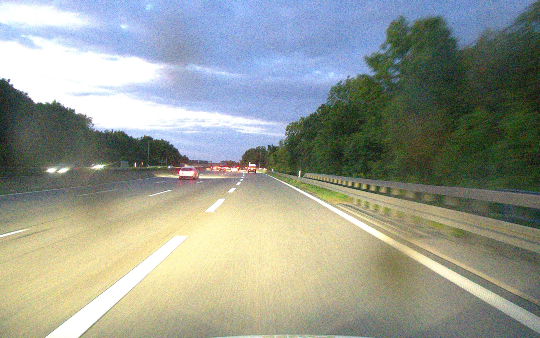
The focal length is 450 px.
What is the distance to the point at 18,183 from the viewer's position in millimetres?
25242

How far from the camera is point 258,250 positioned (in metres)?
8.56

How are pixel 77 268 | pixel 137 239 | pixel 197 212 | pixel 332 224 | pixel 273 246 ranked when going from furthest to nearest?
1. pixel 197 212
2. pixel 332 224
3. pixel 137 239
4. pixel 273 246
5. pixel 77 268

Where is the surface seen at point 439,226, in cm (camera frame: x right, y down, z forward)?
(420, 146, 1155)

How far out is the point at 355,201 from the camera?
766 inches

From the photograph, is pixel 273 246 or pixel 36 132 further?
pixel 36 132

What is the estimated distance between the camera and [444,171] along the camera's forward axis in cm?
1695

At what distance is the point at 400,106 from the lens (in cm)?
2205

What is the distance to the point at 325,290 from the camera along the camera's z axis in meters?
5.73

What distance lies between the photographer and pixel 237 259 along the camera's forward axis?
762cm

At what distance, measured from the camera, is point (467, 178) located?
15735mm

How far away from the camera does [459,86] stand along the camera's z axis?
869 inches

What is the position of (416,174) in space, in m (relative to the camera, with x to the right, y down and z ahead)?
(6.88, 0.37, 22.06)

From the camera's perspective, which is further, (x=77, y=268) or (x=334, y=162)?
(x=334, y=162)

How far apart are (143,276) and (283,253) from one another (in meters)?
2.73

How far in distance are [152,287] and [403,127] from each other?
17.6 meters

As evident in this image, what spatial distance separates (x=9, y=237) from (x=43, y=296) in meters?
5.13

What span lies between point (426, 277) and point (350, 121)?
96.6 feet

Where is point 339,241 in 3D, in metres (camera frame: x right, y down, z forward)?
(1.39, 1.52, 9.64)

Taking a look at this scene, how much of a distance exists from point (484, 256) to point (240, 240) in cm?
466

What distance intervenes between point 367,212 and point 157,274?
32.4ft

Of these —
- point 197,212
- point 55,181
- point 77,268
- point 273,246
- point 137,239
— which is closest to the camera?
point 77,268

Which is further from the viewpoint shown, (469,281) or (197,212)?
(197,212)
